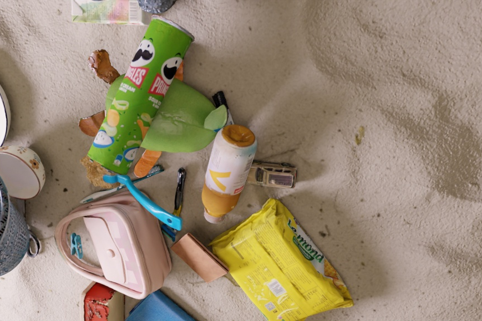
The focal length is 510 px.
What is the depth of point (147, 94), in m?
0.73
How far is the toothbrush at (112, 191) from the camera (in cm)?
96.0
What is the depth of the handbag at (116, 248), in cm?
99.2
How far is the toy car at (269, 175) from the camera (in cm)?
86.3
